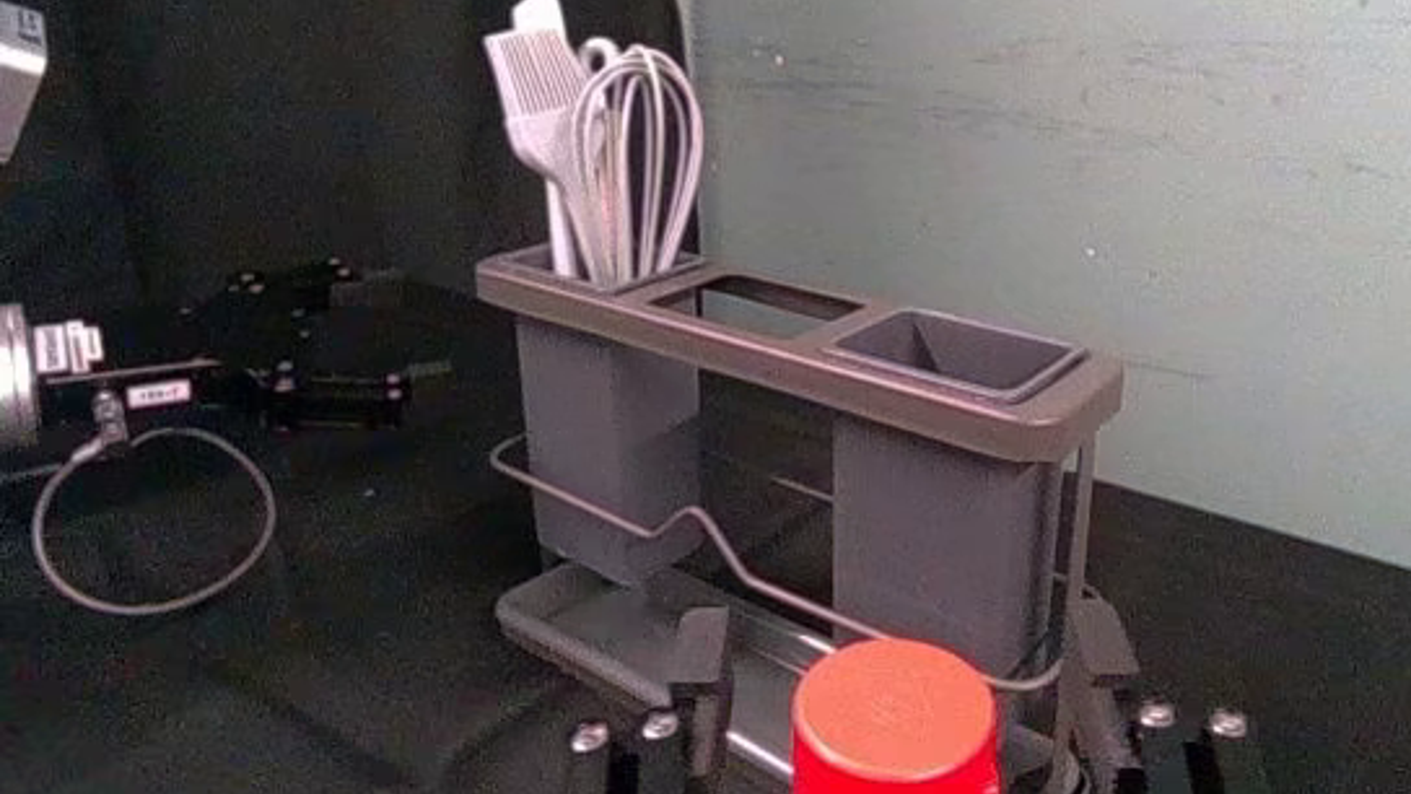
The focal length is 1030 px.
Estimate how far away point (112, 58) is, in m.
0.780
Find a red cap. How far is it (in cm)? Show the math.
Location: (896, 745)
Endpoints: (792, 751), (999, 751)
Apparent size = 999 - 792 = 207 px
Real size: about 2.8 cm
Distance = focal length * real size / apparent size = 1030 * 2.8 / 207 = 13.9 cm
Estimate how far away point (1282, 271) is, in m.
0.771
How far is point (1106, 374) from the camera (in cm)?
28.9
